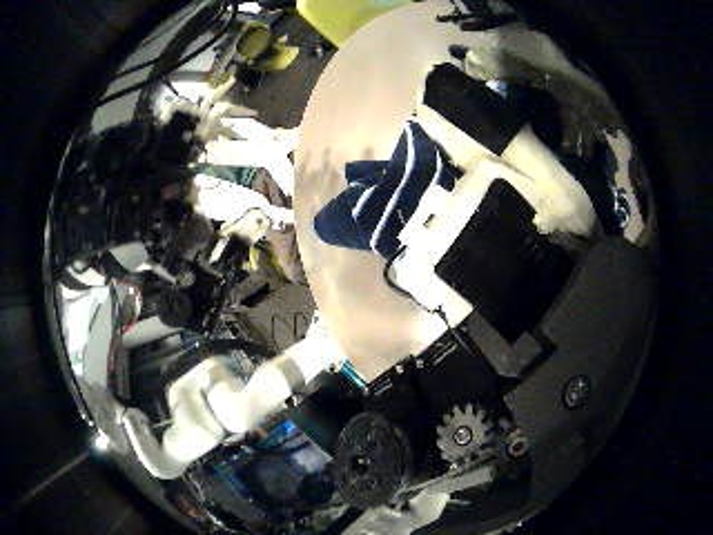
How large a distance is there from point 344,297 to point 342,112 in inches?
11.96

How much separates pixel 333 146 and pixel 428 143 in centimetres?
18.3

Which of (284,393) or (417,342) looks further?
(284,393)

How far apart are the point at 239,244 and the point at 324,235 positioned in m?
0.099

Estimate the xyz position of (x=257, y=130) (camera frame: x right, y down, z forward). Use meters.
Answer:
(-0.360, -0.513, 0.485)

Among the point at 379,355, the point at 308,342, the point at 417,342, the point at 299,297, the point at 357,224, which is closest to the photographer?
the point at 357,224

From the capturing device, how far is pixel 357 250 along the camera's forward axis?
247mm

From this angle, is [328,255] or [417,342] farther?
[328,255]

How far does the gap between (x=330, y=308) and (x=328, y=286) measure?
0.150 feet

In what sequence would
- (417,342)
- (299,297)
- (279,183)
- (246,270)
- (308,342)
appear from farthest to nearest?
(299,297) > (246,270) > (279,183) > (308,342) > (417,342)

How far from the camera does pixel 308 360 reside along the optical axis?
1.128 ft

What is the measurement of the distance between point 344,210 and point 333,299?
0.180m

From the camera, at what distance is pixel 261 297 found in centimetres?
142.0

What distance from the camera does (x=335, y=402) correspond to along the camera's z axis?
1.362 feet

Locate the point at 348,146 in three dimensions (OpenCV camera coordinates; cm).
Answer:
(-0.3, -17.2, 21.6)

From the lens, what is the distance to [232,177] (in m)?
0.585

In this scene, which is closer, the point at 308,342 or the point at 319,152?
the point at 319,152

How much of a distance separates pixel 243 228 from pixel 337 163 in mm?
176

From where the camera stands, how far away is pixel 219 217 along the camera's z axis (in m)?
0.660

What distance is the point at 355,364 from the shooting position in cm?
30.5

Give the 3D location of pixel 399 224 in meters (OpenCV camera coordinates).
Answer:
(0.048, -0.038, 0.157)

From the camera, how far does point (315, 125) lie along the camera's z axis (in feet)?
0.797

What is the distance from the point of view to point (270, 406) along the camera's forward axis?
0.804ft
